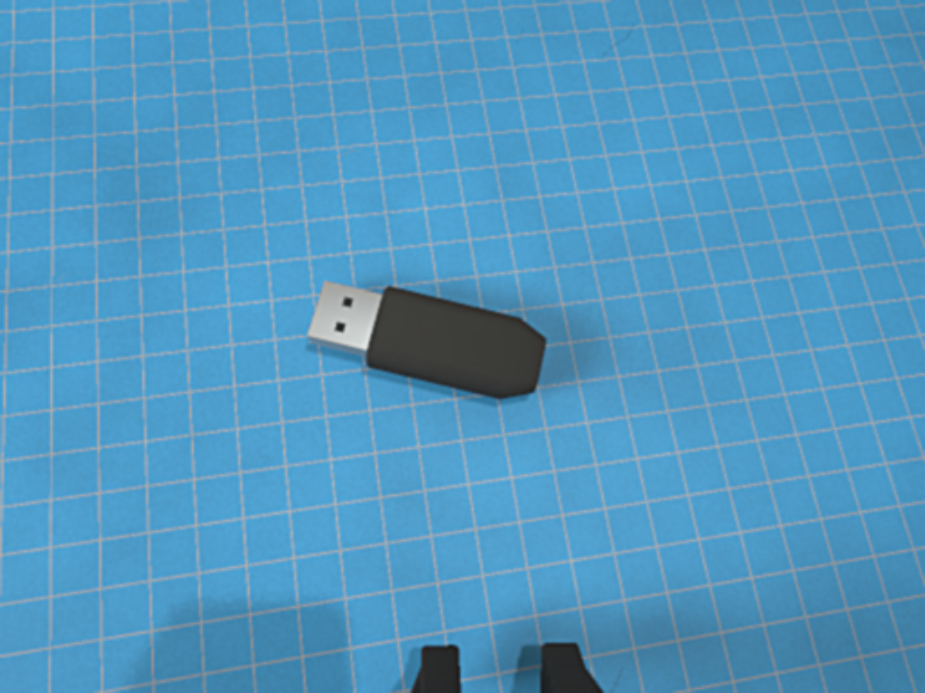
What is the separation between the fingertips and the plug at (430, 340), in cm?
approximately 5.9 cm
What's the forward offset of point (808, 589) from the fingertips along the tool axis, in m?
approximately 0.015 m
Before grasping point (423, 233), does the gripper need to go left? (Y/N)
Y
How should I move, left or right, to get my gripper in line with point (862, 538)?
right
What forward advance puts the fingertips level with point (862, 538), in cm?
approximately 2.0 cm
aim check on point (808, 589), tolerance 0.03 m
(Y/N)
N
